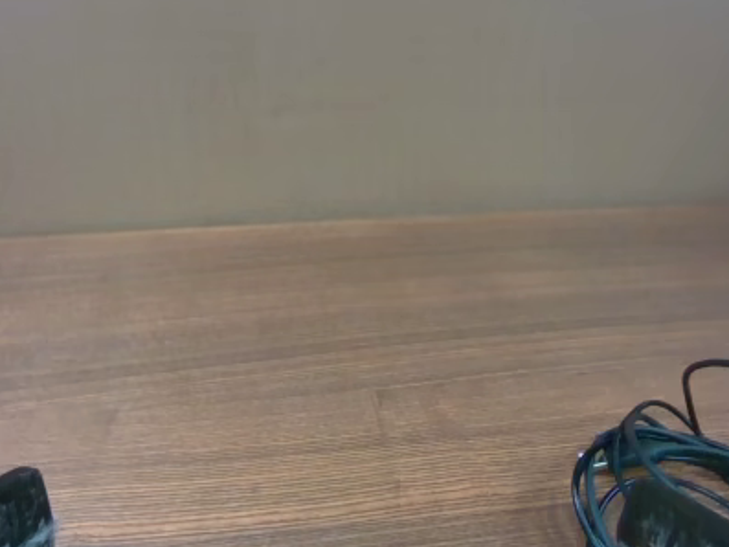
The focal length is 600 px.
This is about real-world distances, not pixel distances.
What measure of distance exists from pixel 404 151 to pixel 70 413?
40.2cm

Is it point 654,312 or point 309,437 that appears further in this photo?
point 654,312

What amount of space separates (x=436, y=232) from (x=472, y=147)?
10.1cm

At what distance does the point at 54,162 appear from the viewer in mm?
566

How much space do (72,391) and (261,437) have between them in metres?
0.135

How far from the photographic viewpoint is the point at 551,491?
12.42 inches

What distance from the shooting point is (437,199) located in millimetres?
649

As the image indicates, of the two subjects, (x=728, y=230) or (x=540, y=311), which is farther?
(x=728, y=230)

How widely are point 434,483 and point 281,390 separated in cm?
11.9

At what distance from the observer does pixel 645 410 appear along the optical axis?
374 millimetres

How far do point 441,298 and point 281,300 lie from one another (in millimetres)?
130

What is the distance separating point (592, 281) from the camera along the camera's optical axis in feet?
1.705

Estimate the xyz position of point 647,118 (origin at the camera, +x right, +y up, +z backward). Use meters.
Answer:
(0.298, 0.163, -0.642)

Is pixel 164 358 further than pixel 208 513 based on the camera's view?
Yes

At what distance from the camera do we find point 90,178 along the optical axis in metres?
0.579

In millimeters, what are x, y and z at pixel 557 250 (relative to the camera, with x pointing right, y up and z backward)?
(183, 21, -574)

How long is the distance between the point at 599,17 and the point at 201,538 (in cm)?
56.9

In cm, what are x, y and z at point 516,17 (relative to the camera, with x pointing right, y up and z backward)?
(14.3, 24.1, -57.2)

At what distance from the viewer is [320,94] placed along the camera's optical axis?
577 mm

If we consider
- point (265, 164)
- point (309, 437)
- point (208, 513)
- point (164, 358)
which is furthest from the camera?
point (265, 164)

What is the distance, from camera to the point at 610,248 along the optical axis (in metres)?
0.580

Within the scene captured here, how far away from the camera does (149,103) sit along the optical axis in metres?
0.555

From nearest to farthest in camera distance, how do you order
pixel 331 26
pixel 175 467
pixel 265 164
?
pixel 175 467, pixel 331 26, pixel 265 164
